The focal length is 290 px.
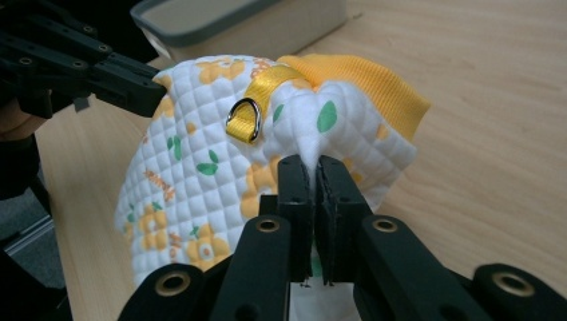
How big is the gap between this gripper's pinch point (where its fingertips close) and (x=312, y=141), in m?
0.022

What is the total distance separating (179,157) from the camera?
0.540 ft

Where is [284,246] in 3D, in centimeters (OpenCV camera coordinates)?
(0.0, 1.8, 6.1)

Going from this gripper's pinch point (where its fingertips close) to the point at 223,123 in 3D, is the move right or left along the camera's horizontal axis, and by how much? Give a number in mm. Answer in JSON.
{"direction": "left", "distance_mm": 38}

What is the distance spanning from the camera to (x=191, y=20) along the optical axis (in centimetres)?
39.8

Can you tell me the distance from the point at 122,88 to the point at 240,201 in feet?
0.356

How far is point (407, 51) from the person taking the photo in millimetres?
335

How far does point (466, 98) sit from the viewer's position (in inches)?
10.39

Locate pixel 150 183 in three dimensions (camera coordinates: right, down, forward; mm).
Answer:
(-81, 14, 177)

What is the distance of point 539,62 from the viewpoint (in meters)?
0.273

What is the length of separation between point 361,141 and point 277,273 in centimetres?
6.8

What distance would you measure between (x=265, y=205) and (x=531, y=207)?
0.194 m

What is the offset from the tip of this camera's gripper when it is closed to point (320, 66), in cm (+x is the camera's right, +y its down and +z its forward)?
(0.7, -5.0, 1.4)

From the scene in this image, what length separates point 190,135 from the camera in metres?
0.160

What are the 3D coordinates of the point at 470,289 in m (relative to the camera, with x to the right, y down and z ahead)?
(0.036, 0.025, 0.055)

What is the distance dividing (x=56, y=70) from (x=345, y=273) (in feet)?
0.601

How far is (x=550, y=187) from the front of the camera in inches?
7.54

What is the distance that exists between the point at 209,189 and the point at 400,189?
144mm

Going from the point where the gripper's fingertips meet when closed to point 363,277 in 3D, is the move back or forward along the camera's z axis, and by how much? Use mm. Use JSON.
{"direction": "back", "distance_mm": 42}

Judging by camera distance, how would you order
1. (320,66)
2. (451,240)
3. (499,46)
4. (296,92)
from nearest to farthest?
(296,92) → (320,66) → (451,240) → (499,46)

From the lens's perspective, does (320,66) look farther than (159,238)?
No

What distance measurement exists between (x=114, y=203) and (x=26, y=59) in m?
0.155

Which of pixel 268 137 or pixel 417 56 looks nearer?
pixel 268 137

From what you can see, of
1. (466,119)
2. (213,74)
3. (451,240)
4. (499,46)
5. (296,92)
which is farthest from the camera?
(499,46)

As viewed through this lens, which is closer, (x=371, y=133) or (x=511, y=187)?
(x=371, y=133)

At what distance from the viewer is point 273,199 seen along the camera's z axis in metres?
0.089

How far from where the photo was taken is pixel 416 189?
214 millimetres
